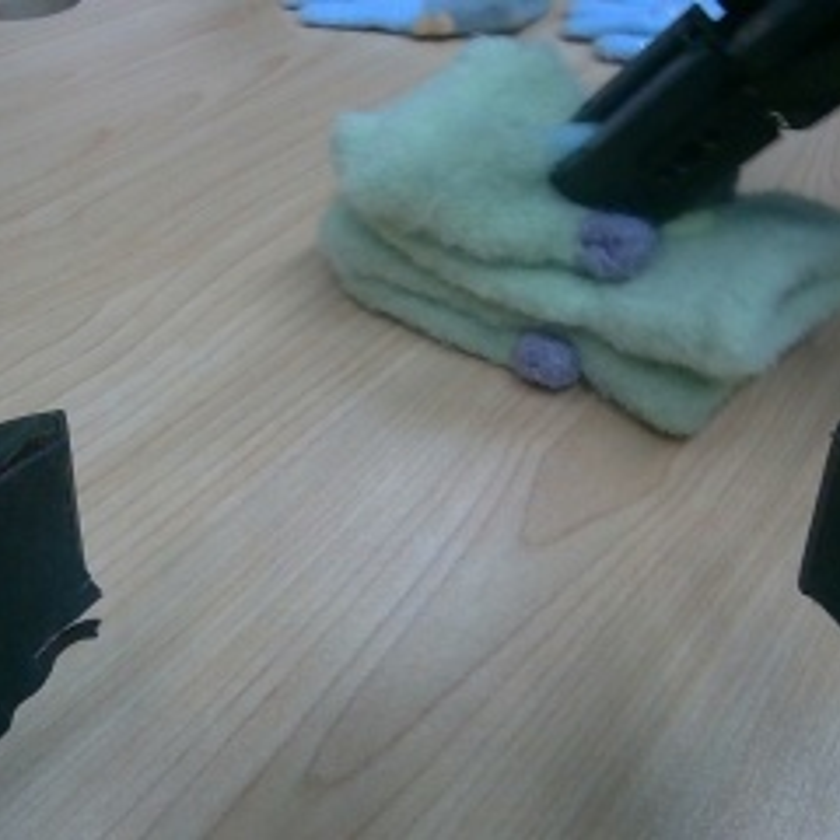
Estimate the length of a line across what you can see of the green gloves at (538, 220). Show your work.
Real size ~ 10.9 cm
Endpoints: (348, 116), (783, 355)
Size in the image = sqrt((783 - 348)**2 + (355 - 116)**2) = 496 px
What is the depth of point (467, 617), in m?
0.137
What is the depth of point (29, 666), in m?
0.080
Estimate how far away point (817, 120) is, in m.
0.140
